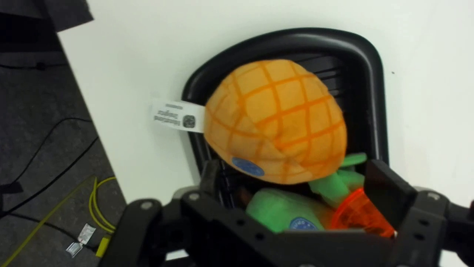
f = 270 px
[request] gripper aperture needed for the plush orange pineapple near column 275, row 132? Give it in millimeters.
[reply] 86mm
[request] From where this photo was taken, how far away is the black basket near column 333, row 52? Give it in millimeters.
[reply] 198mm
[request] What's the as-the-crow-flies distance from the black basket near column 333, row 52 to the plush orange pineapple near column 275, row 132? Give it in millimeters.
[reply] 92mm
